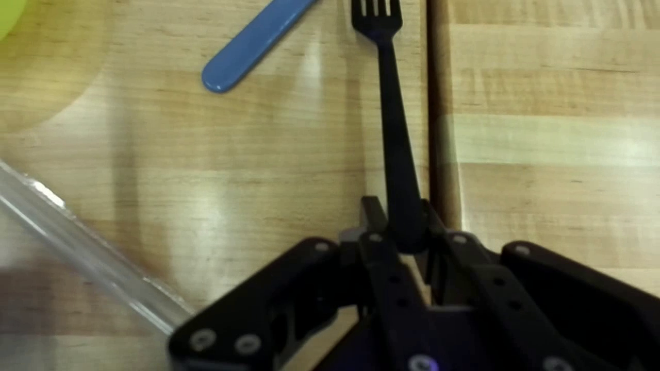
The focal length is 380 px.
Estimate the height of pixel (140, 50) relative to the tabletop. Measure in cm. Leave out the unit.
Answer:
0.0
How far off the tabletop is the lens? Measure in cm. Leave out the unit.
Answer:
18.8
